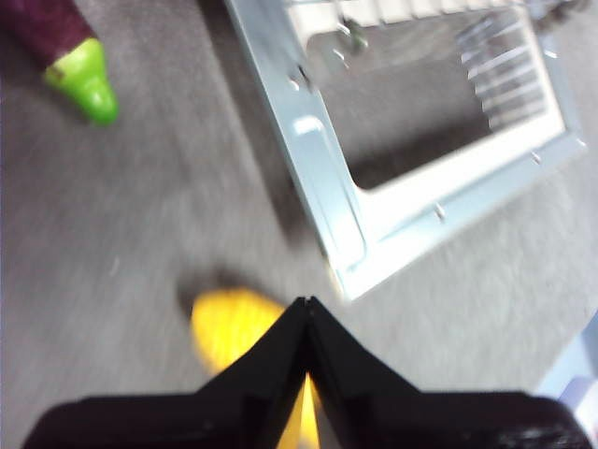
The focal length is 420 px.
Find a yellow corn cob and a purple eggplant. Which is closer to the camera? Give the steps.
Yellow corn cob: pixel (230, 324), depth ≈ 18.8 cm
Purple eggplant: pixel (65, 36), depth ≈ 16.8 cm
Compare the depths: 16.8 < 18.8
Answer: purple eggplant
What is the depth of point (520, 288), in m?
0.370
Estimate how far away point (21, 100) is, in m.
0.180
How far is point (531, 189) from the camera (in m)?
0.394
